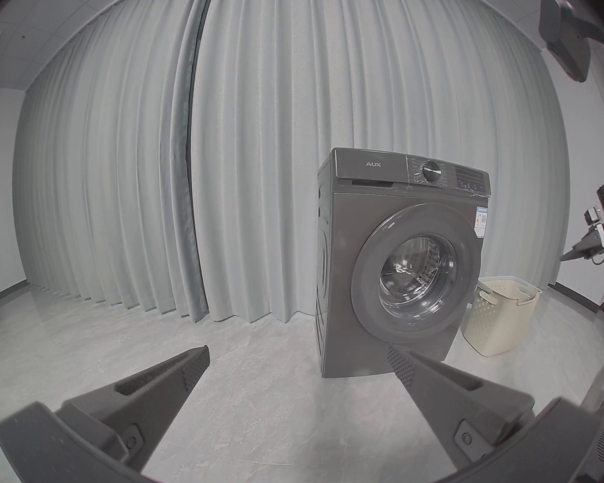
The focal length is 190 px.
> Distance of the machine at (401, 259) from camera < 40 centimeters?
No
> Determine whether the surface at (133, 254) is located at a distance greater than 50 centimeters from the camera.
Yes
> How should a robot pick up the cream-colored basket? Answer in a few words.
Grip it by its handle or rim
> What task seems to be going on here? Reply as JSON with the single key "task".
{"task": "doing laundry"}
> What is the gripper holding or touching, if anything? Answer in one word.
Nothing
